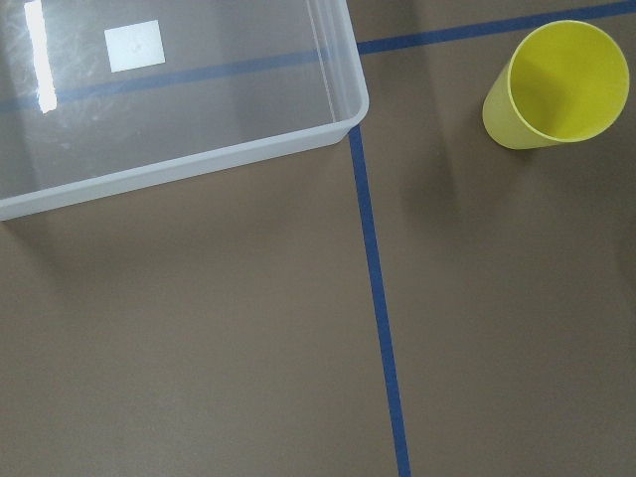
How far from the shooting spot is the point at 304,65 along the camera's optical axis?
0.372 meters

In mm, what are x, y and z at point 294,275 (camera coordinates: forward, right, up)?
(378, -20, -28)

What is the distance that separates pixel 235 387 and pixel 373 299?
13.5 centimetres

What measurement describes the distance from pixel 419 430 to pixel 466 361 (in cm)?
6.9

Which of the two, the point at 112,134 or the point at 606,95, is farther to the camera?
the point at 112,134

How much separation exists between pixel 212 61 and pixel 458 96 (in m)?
0.200

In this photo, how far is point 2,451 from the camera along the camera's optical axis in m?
0.385

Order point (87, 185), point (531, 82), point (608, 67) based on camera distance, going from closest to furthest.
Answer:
point (87, 185) → point (608, 67) → point (531, 82)

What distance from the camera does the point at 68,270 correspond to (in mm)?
381

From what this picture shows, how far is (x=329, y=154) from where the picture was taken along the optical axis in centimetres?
37.4

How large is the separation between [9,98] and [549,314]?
0.474 meters

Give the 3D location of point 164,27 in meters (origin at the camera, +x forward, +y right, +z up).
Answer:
(0.371, -0.124, 0.172)

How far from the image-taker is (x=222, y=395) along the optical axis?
38.2 cm

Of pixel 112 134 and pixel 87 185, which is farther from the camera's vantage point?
pixel 112 134

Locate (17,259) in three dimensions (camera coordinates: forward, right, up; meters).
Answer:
(0.381, -0.249, -0.015)

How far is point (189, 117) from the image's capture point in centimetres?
37.4

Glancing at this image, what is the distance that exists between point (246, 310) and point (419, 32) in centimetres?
26.4

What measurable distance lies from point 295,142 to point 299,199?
0.269 ft

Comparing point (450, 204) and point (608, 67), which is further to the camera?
point (450, 204)

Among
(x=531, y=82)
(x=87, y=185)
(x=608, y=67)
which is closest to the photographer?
(x=87, y=185)

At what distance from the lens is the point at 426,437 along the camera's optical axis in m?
0.380

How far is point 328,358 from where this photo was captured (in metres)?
0.380

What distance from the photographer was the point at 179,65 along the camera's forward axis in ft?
1.222
